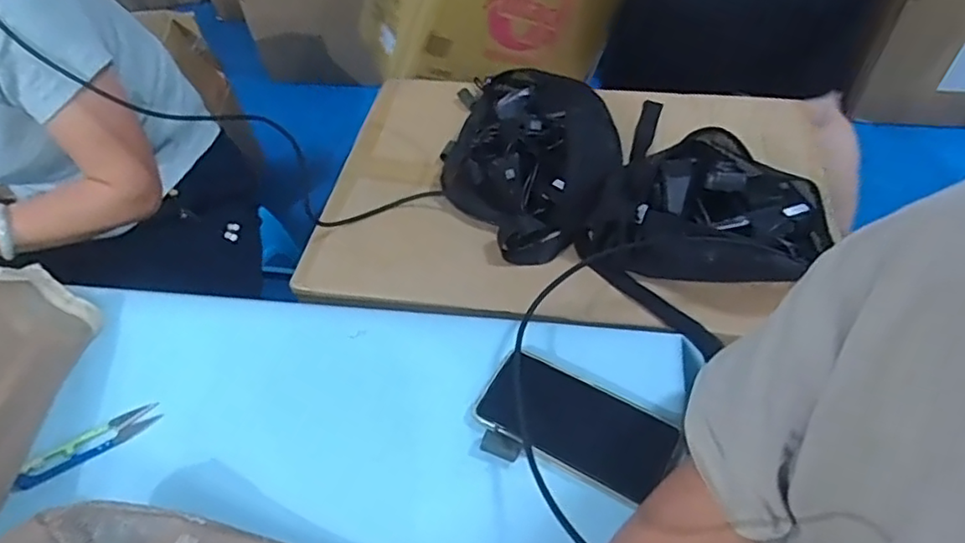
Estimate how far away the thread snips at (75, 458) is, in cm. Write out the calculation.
Edge pixels: (11, 489), (162, 414)
True size parallel to the image plane: about 15.1 cm
Size in pixels = sqrt((162 - 11)^2 + (489 - 414)^2) = 169 px
Focal length: about 600 px
Depth = focal length * true size / size in pixels = 600 * 15.1 / 169 = 53.6 cm
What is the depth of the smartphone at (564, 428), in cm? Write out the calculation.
Edge pixels: (492, 378), (666, 469)
True size parallel to the image plane: about 16.7 cm
Size in pixels = sqrt((666 - 492)^2 + (469 - 378)^2) = 196 px
Depth = focal length * true size / size in pixels = 600 * 16.7 / 196 = 51.1 cm
